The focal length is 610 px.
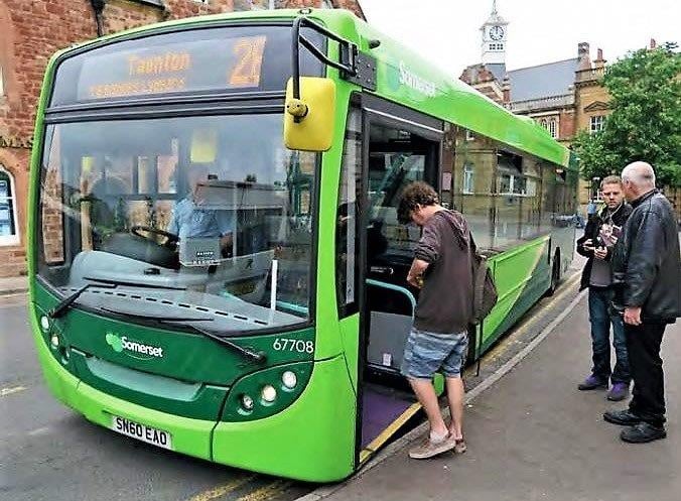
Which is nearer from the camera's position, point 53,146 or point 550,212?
point 53,146

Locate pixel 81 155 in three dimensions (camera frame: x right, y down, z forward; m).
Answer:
(-1.65, -0.60, 3.87)

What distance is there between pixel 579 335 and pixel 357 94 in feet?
19.1

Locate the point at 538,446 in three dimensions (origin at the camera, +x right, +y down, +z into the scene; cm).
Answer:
(142, 141, 437)

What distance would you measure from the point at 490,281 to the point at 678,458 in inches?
68.4

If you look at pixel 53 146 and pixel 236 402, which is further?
pixel 53 146

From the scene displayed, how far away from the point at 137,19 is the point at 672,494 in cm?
1592

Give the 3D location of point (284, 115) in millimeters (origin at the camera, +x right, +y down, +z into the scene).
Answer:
(-267, -646, 2908)

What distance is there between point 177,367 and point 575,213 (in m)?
13.6

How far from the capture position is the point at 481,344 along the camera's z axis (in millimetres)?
6168

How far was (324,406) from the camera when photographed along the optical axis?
10.7 ft

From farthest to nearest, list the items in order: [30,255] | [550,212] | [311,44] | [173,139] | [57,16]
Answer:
[57,16]
[550,212]
[30,255]
[173,139]
[311,44]

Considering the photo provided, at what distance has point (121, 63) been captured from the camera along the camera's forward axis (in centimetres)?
371

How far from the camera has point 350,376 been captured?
3479mm

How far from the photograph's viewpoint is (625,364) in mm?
5324

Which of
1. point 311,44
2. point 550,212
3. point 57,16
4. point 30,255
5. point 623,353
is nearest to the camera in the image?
point 311,44

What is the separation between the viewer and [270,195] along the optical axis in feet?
11.0

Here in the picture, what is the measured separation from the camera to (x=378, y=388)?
498cm

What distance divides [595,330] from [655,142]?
37.6 meters

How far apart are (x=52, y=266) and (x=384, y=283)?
7.96ft

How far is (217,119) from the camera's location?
3.35 meters

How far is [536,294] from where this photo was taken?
9539 mm

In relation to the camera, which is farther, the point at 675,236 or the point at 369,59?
the point at 675,236
